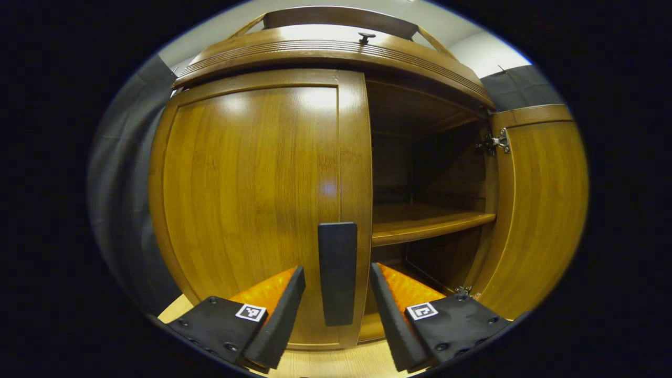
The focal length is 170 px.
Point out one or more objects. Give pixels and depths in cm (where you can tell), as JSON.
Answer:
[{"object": "shelf", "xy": [428, 223], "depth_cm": 21.9}, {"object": "wooden shoe cabinet", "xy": [325, 46]}, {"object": "drawer knob", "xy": [366, 36]}]

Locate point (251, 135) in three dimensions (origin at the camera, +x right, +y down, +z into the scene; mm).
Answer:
(-79, -60, 137)

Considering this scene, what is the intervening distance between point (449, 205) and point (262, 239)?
1.342ft

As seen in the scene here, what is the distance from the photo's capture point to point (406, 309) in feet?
0.204

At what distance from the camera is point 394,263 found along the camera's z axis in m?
0.560

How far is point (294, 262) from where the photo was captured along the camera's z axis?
0.154 metres

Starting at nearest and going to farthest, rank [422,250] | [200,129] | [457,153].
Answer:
[200,129] < [457,153] < [422,250]

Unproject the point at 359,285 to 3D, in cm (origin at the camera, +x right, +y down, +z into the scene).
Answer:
(2.6, 11.6, 15.5)

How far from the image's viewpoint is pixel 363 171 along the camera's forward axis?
0.159 metres

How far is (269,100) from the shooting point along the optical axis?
0.443ft

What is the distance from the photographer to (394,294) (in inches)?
3.28

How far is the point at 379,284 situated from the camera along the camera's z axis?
0.333 feet

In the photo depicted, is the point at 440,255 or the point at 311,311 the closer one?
the point at 311,311

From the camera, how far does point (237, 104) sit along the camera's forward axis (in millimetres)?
129

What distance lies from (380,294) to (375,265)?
4.3 cm

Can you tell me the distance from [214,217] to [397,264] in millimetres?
625

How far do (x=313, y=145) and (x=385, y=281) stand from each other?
0.471 ft

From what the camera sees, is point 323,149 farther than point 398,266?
No
